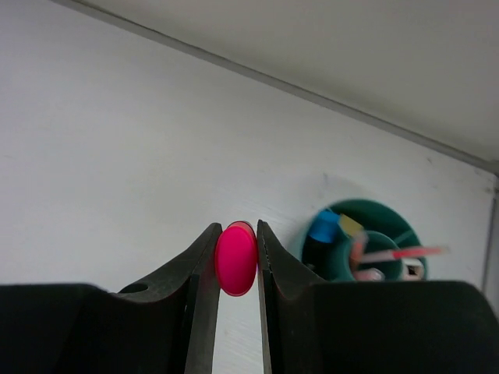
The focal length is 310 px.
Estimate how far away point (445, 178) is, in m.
0.48
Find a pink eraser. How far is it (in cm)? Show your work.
Location: (236, 255)
Edges: (214, 258), (256, 258)
Span in pixels = 256 - 214 = 42 px
Real span ~ 1.3 cm
Distance from the camera = focal length * real span / span in pixels = 310 * 1.3 / 42 = 9.6 cm
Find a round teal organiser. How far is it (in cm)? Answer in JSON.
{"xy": [398, 231], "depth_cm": 37.3}
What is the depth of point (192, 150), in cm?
46.3
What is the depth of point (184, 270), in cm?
8.7
